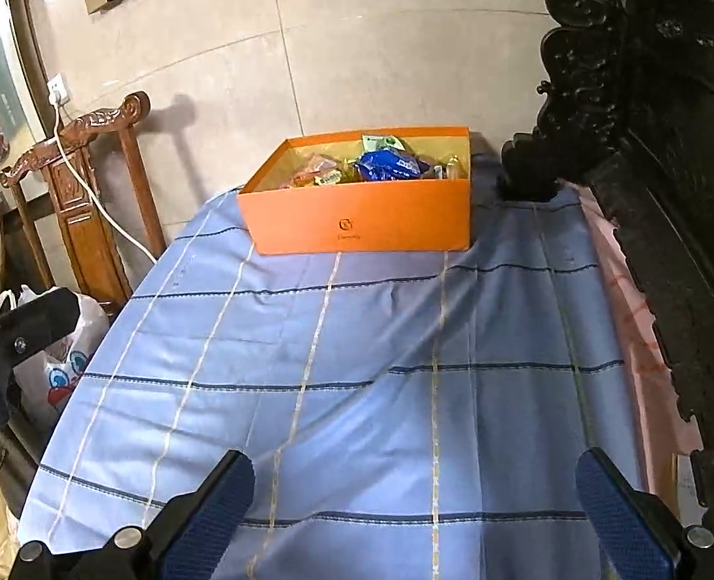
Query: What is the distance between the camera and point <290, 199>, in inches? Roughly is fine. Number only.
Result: 22
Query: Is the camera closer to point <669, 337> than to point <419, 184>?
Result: yes
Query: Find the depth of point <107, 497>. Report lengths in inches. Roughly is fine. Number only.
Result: 14
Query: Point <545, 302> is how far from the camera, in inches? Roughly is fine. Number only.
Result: 18
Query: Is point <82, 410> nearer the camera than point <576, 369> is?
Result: no
